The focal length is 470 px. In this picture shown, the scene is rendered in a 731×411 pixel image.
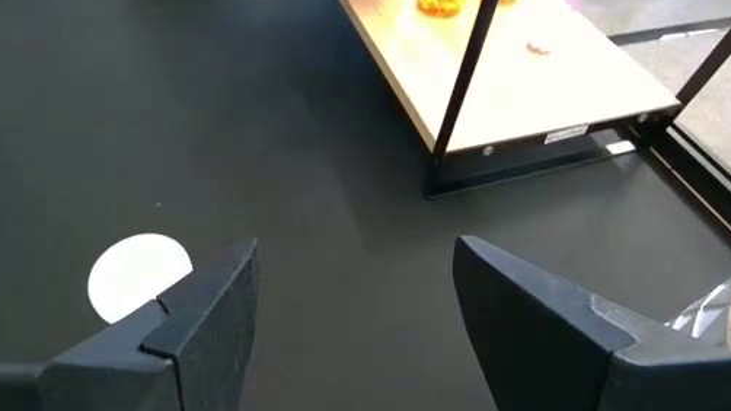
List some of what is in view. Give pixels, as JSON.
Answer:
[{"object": "white cap", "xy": [137, 277]}]

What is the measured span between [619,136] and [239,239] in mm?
311

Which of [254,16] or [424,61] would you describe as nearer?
[424,61]

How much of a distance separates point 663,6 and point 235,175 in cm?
214.0

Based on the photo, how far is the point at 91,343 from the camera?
58 mm

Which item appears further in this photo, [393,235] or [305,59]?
[305,59]

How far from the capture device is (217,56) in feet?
1.340

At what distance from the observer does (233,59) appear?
408 millimetres

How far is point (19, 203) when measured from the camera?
0.293 meters

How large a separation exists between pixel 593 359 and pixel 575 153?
0.345 m

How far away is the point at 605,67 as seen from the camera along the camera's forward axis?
0.371 meters

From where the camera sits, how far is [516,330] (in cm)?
8.3

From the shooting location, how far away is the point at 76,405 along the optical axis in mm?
37

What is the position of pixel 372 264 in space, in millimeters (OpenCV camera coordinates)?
(3, 37, 299)

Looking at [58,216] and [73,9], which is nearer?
[58,216]

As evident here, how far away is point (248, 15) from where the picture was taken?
45.2 centimetres

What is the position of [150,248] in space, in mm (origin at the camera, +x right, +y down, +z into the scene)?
(-99, 20, 209)

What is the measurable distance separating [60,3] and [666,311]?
1.857ft
